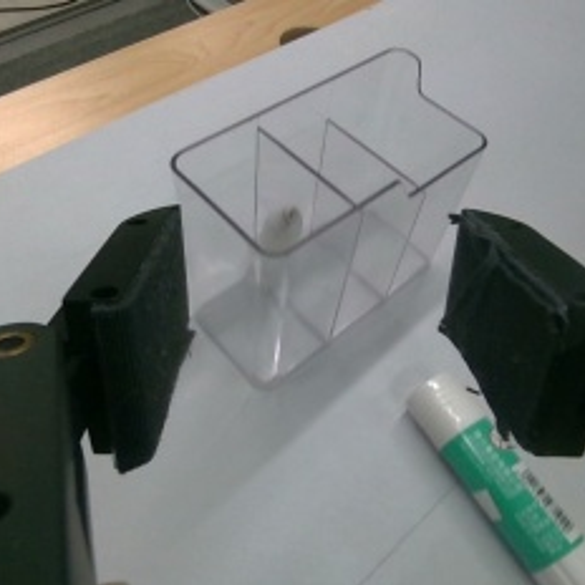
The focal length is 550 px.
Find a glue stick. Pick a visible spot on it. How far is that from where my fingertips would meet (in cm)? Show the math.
Where the fingertips would meet: pixel (306, 278), depth ≈ 10.8 cm
Glue stick: pixel (566, 568), depth ≈ 20.0 cm
Ahead = object depth - fingertip depth = 20.0 - 10.8 = 9.2 cm
Right of the fingertips ≈ 10.0 cm
Down from the fingertips ≈ 10.2 cm
Straight-line distance = sqrt(ahead^2 + right^2 + down^2) = sqrt(9.2^2 + 10.0^2 + 10.2^2) = 17.0 cm
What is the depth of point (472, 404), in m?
0.23
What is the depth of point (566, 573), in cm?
19.9
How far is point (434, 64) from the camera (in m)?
0.42
